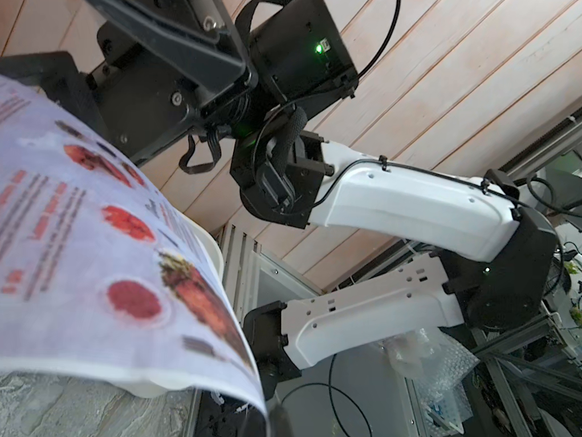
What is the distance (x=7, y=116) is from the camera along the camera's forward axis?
9.6 cm

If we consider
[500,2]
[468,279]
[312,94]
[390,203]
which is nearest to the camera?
[312,94]

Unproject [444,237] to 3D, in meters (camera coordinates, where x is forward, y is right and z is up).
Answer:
(0.360, 0.139, -0.015)

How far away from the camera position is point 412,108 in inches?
25.48

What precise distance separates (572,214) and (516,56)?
24.7 cm

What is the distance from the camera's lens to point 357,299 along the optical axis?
0.446 m

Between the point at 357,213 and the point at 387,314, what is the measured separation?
0.472 feet

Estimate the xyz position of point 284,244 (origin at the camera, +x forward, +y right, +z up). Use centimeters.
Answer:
(80.9, -1.8, -5.1)

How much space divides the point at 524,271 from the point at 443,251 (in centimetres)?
7.8

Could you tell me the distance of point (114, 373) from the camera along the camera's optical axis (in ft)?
0.220

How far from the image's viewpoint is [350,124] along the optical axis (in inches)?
25.96

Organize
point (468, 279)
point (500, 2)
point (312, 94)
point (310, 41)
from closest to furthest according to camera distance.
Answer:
point (310, 41), point (312, 94), point (468, 279), point (500, 2)

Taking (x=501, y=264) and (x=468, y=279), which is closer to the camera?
(x=501, y=264)

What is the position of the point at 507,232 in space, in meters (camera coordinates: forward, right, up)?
(0.353, 0.191, -0.011)

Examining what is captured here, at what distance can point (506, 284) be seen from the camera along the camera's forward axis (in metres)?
0.370

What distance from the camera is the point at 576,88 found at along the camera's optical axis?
0.631 m

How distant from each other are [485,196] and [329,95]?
182 mm

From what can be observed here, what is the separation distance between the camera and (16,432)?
34.9cm

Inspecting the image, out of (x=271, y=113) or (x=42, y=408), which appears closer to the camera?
(x=271, y=113)

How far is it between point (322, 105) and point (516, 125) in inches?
20.50

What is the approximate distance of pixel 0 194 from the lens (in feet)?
0.262

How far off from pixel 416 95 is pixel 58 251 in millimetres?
644

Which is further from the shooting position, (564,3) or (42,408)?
(564,3)
